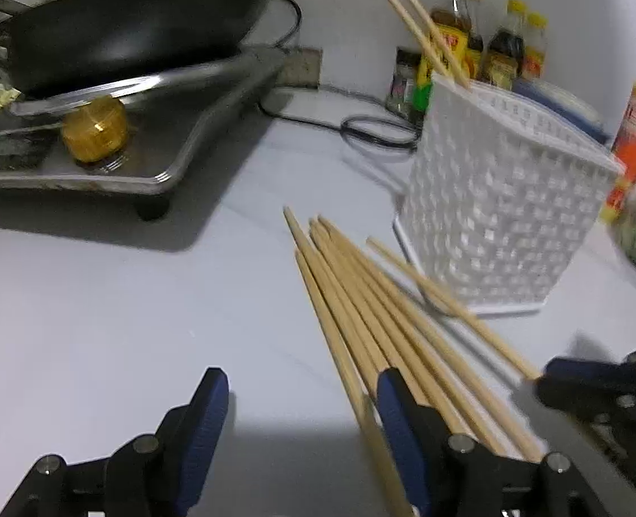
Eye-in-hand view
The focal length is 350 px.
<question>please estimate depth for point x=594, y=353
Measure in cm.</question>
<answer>approximately 18.1 cm</answer>
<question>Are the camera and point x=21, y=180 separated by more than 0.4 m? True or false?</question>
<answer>false</answer>
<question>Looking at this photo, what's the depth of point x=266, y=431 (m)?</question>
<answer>approximately 0.132 m</answer>
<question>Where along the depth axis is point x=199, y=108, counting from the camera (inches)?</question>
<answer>approximately 7.7 in</answer>
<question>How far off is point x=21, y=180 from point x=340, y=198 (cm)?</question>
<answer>approximately 24.0 cm</answer>
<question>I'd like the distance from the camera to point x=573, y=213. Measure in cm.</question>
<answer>approximately 14.7 cm</answer>
